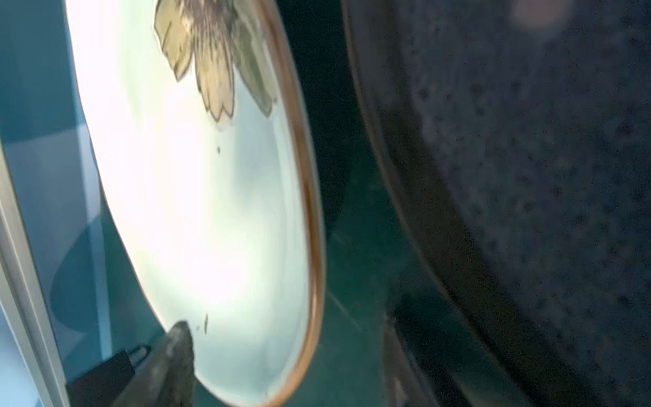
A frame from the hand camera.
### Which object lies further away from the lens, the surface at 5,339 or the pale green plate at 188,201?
the surface at 5,339

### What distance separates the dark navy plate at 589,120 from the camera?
5.1 centimeters

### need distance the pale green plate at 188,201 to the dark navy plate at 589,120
14.3 centimeters

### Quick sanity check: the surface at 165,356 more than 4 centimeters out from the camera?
yes

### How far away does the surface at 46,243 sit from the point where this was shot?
33.8 centimeters

